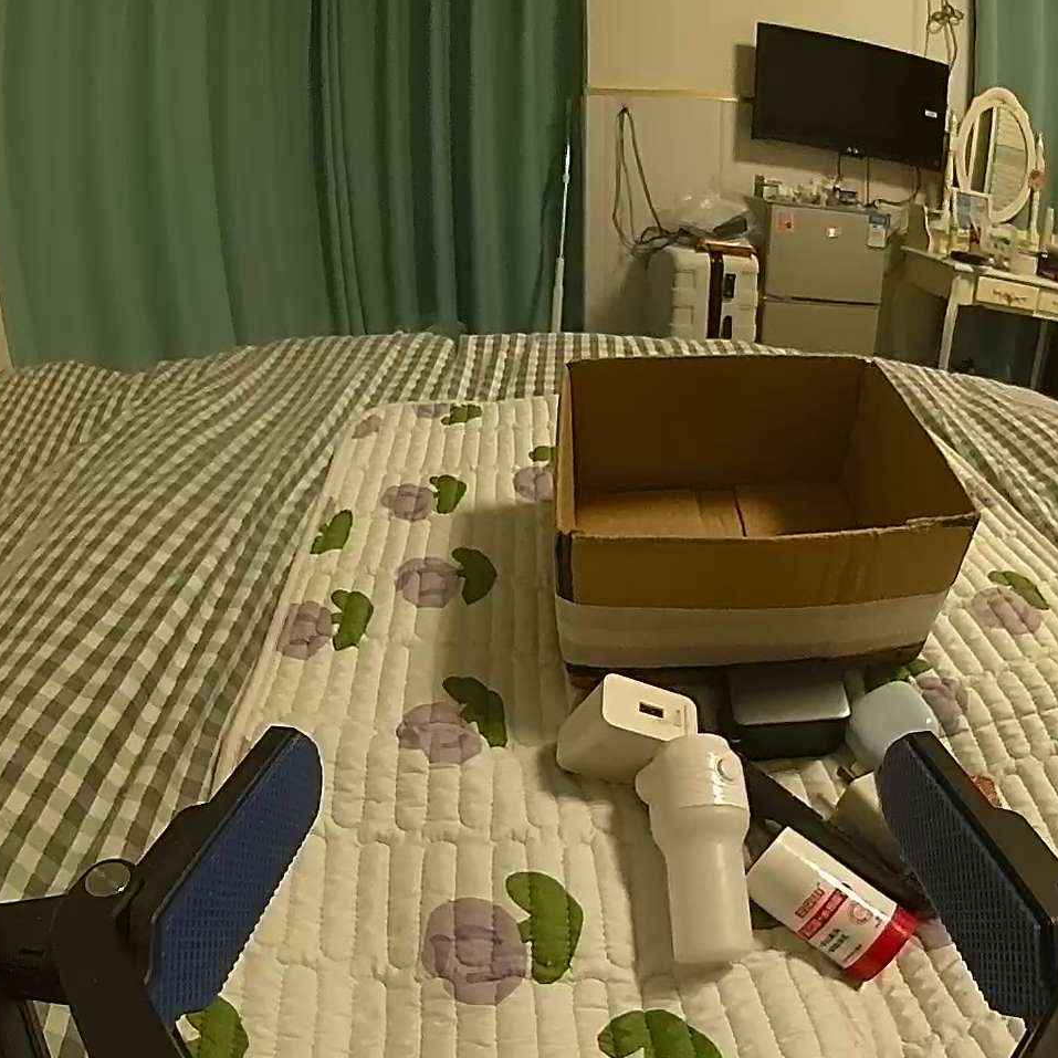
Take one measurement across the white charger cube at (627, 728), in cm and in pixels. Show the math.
Physical span ~ 5.8 cm
Endpoints: (581, 777), (665, 690)
Span in pixels = sqrt((665 - 581)**2 + (777 - 690)**2) = 121 px
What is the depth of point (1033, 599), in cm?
39.6
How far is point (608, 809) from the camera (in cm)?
30.1
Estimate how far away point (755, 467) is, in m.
0.50
